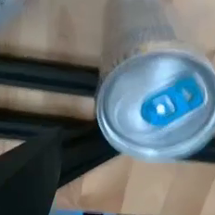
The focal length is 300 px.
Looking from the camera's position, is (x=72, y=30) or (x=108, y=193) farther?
(x=108, y=193)

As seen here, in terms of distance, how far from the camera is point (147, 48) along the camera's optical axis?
11.5 cm

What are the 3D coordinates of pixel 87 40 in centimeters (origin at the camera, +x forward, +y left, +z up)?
(25.7, 1.7, 5.8)

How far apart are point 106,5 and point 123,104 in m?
0.138

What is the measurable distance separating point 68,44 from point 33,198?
196 millimetres

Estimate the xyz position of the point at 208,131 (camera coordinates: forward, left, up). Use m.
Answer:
(0.133, -0.045, -0.011)

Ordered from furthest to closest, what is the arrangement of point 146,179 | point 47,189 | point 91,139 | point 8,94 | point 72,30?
1. point 146,179
2. point 8,94
3. point 72,30
4. point 91,139
5. point 47,189

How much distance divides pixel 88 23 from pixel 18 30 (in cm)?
5.9

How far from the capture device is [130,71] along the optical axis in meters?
0.119

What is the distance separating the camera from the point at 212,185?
1.091 ft

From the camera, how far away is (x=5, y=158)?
80mm

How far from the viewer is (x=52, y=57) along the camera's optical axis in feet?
0.877

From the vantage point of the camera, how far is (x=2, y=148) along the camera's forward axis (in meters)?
0.309

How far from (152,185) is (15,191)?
280mm

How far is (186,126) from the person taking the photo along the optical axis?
13.3 centimetres

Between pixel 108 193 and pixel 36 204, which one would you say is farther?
pixel 108 193

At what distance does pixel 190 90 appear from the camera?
12.3cm
